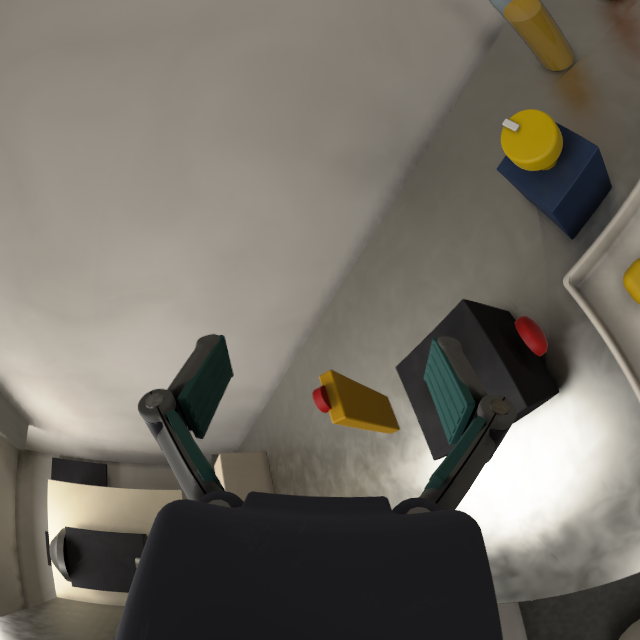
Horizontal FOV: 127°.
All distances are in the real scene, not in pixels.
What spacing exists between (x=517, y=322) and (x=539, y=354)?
0.145ft

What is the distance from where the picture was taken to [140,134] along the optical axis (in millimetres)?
381

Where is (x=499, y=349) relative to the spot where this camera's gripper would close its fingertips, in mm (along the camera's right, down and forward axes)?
(181, 13, 123)

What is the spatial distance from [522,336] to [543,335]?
32mm

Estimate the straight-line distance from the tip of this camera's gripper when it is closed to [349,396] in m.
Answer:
0.12

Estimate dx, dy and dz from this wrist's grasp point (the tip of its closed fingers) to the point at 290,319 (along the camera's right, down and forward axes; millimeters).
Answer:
(-96, -19, 771)

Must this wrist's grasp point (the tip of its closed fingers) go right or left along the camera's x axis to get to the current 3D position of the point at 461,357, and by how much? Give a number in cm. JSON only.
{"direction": "right", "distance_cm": 5.6}

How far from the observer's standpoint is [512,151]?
0.21m

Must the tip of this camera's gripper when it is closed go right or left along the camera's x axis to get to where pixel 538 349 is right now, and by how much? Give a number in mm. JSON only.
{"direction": "right", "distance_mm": 229}

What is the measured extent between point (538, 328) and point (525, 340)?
0.03 m

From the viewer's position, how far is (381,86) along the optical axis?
1.387ft

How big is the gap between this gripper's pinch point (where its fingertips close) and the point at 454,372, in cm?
5.8

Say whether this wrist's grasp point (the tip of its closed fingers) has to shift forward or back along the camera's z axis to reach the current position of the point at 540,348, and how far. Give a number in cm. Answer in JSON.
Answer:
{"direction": "forward", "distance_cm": 11.0}

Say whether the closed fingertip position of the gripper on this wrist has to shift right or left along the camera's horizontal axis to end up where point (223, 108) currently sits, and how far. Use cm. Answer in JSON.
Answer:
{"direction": "left", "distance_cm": 17.5}

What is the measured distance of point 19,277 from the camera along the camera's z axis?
1.541 ft

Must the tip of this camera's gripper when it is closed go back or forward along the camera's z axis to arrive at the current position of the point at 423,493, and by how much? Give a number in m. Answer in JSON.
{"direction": "back", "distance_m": 0.065}

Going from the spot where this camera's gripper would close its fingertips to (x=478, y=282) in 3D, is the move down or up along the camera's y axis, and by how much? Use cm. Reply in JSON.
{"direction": "up", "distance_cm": 7.7}

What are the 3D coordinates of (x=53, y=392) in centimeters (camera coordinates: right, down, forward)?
(-118.4, 32.2, 86.9)

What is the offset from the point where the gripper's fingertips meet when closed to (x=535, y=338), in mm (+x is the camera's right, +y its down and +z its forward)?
(224, 2, 111)

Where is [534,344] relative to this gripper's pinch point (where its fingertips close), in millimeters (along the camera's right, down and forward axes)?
(223, 8, 112)
